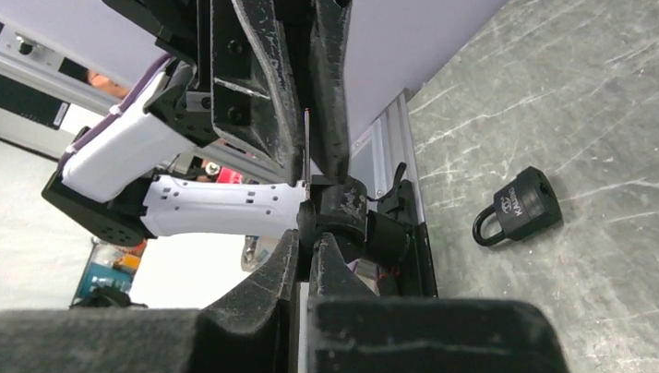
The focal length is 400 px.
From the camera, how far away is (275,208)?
44.7 centimetres

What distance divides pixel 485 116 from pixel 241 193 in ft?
1.02

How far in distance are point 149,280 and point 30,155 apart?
4.712ft

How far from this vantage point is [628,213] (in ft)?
1.01

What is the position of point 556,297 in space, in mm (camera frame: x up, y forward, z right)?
(-93, 331, 189)

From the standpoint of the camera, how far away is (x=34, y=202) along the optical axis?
9.279 ft

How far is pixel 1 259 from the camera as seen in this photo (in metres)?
2.50

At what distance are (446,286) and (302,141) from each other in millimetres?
358

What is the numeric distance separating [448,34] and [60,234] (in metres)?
3.06

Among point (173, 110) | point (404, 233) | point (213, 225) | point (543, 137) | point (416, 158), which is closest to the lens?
point (173, 110)

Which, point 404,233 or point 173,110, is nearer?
point 173,110

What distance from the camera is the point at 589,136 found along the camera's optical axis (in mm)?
363

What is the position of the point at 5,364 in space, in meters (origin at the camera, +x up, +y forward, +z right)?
(-0.014, 0.031, -0.025)

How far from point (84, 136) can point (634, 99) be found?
20.34 inches

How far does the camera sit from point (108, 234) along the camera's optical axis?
0.47 m

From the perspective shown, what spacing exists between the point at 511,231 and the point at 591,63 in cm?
18.7

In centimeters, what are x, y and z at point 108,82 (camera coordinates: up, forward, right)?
(19.5, 74.5, -41.5)

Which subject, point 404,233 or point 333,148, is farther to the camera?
point 404,233

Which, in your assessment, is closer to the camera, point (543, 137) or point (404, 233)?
point (543, 137)

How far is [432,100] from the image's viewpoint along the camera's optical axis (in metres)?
0.61

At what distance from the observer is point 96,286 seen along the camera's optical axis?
252.4 cm

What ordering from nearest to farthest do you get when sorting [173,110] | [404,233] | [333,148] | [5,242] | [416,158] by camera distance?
1. [333,148]
2. [173,110]
3. [404,233]
4. [416,158]
5. [5,242]

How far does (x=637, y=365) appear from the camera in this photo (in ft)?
0.87
